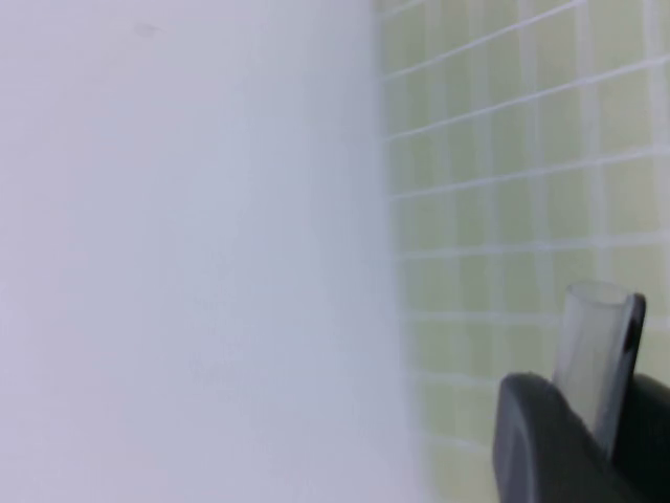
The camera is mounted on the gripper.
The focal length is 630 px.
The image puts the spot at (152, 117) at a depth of 415 millimeters.
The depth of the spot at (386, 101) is 514 millimeters.
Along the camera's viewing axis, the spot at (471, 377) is 476 millimeters out.
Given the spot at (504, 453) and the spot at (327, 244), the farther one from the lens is the spot at (327, 244).
